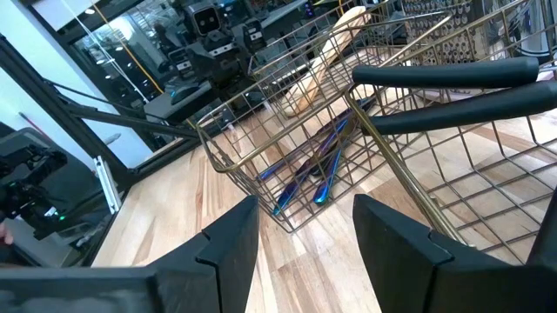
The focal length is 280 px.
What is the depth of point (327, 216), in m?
0.313
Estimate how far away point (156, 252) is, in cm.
42.2
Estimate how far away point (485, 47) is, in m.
0.284
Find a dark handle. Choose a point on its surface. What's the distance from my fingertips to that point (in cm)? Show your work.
Where the fingertips would meet: at (311, 205), depth: about 10.9 cm
Dark handle: at (526, 100), depth: about 16.8 cm
Ahead = object depth - fingertip depth = 16.8 - 10.9 = 5.9 cm
Right of the fingertips: about 13.6 cm
Down from the fingertips: about -5.3 cm
Straight-line distance = sqrt(ahead^2 + right^2 + down^2) = sqrt(5.9^2 + 13.6^2 + (-5.3)^2) = 15.7 cm
